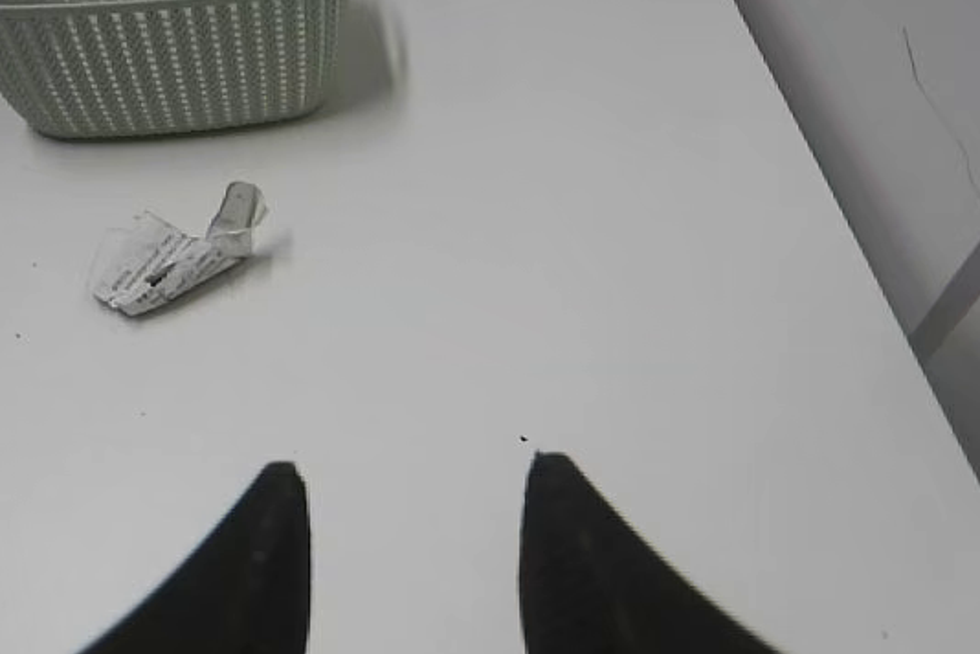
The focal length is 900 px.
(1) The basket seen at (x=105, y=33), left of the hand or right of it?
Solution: Left
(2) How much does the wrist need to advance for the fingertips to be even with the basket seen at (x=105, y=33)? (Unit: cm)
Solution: 36.9 cm
